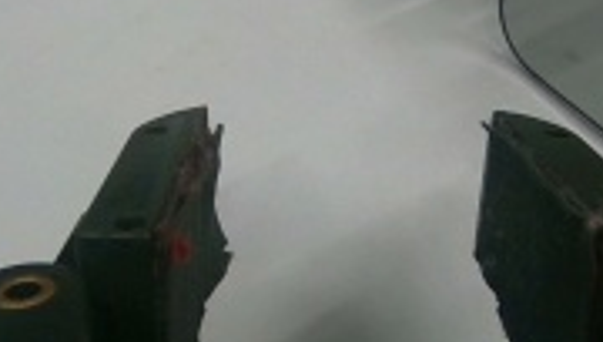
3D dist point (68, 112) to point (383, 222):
73mm.
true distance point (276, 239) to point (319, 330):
20mm.
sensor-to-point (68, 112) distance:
160mm.
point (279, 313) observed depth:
130mm.
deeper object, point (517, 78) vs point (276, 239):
Point (517, 78).
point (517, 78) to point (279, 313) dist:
80mm.
